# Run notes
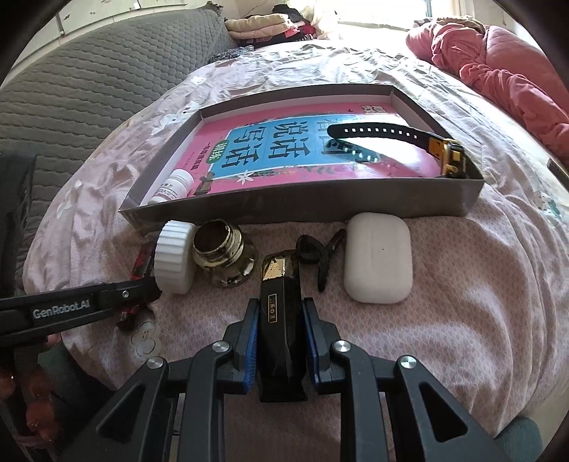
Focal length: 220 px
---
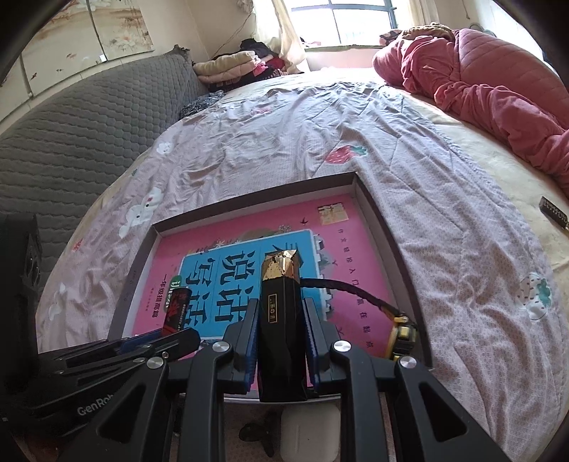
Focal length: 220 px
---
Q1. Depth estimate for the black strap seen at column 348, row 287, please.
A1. around 0.159 m

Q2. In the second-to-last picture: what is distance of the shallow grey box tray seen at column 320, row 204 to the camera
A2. around 0.136 m

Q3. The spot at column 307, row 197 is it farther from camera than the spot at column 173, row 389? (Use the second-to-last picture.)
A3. yes

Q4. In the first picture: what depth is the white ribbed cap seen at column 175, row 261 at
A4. around 0.121 m

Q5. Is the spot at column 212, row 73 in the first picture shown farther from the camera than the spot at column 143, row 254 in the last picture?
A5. yes

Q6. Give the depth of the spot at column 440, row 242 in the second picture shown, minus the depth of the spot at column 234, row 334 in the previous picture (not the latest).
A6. 0.101 m

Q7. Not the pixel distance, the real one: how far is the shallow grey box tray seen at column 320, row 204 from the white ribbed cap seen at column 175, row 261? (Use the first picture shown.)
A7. around 0.097 m

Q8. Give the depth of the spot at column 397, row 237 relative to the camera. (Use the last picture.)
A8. around 0.207 m

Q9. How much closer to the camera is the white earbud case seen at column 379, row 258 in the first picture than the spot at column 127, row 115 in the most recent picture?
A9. 0.598 m

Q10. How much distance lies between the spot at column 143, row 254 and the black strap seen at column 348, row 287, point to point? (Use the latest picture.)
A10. around 0.271 m

